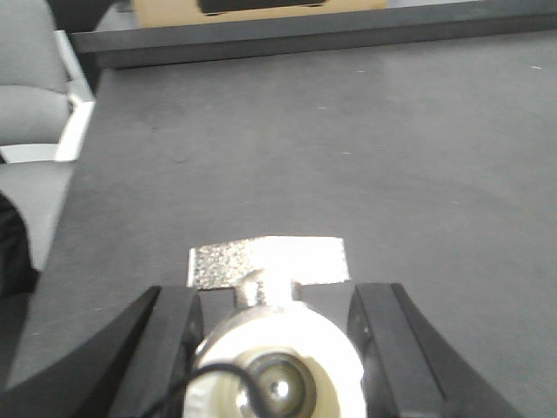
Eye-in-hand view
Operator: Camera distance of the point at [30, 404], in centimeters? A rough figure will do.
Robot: approx. 7 cm
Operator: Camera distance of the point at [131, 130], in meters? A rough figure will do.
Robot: approx. 0.75 m
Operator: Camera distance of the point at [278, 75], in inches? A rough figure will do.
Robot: approx. 32 in
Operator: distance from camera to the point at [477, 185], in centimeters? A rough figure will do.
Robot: approx. 63 cm
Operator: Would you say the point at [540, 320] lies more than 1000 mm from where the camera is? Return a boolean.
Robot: false
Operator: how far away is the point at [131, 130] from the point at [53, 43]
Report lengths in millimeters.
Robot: approx. 357 mm
